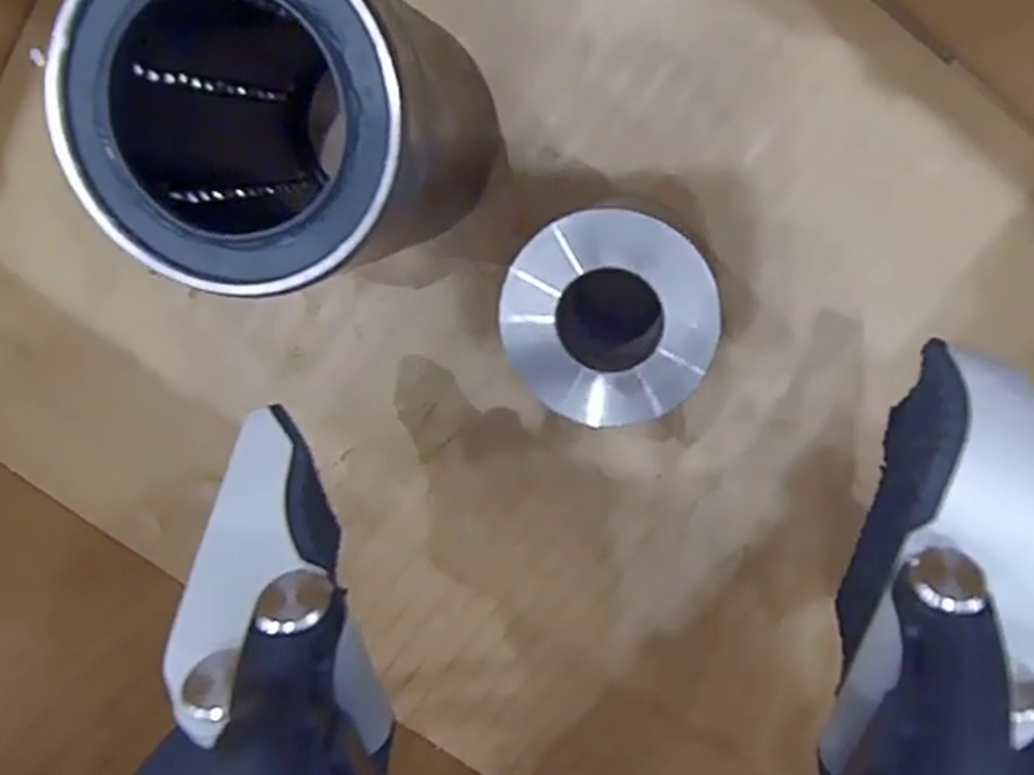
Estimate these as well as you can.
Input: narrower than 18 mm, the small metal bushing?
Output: No.
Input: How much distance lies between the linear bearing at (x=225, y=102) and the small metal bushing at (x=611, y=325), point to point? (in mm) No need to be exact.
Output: 77
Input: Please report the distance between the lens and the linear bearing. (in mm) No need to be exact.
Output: 132
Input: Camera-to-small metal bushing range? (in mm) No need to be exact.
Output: 135
